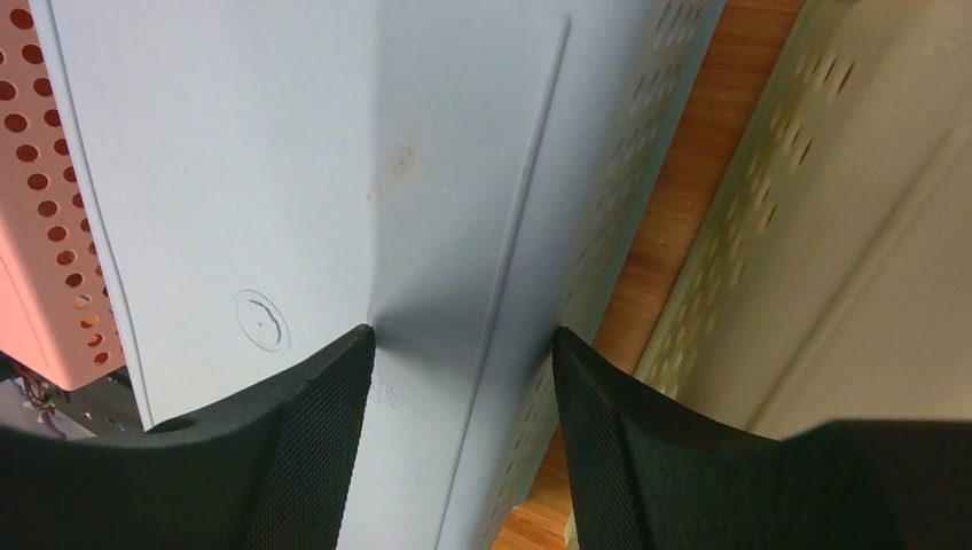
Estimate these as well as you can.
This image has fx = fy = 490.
Relative to the jaws, the side-to-side position of the pink basket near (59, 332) is 23.8 centimeters to the left.
From where the picture was taken, the pink basket is about 28.1 centimeters away.
